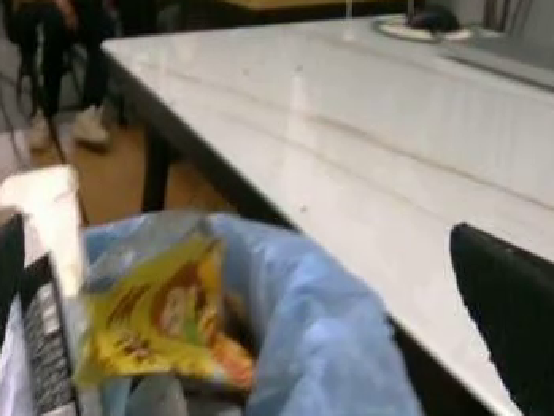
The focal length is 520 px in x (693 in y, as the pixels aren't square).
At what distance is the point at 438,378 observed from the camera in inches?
13.22

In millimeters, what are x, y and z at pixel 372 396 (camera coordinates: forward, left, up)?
(189, -33, -50)

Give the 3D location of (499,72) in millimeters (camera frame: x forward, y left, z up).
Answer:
(899, -348, 162)

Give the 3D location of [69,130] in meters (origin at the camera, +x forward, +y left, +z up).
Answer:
(2.769, 1.176, 0.332)

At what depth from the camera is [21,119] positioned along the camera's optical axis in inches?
108.60

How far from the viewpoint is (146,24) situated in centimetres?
259.4

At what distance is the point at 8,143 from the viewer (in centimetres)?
255.9

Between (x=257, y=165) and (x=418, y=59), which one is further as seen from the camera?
(x=418, y=59)

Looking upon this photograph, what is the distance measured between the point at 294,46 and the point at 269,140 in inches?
16.67

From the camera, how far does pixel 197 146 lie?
62.3 cm

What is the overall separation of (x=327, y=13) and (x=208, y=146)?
1.33 metres

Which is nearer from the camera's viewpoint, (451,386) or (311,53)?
(451,386)

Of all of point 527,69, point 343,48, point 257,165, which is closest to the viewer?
point 257,165

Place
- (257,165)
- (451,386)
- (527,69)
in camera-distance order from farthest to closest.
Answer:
(527,69), (257,165), (451,386)

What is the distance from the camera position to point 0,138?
8.523ft

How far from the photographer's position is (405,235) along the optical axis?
1.474ft

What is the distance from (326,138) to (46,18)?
8.120 feet

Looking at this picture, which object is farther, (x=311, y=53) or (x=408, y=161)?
(x=311, y=53)

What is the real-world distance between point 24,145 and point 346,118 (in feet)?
7.75

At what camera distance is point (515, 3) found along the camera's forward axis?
2.81 m

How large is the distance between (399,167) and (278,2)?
1.26 metres

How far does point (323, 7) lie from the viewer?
179.6 cm

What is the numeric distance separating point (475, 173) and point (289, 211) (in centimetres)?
21.1
